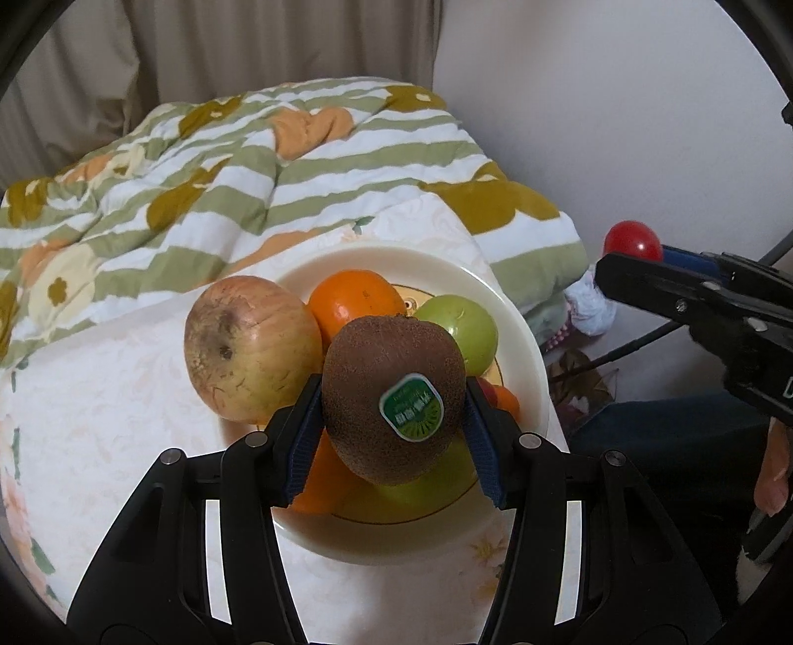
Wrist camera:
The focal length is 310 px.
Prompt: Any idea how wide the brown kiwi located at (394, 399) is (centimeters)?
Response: 5 centimeters

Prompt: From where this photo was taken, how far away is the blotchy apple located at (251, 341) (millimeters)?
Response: 112 millimeters

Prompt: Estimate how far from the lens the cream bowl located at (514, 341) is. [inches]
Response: 7 inches

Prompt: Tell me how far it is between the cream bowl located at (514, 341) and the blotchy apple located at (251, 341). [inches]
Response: 6 inches

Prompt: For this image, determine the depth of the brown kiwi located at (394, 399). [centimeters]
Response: 9 centimeters

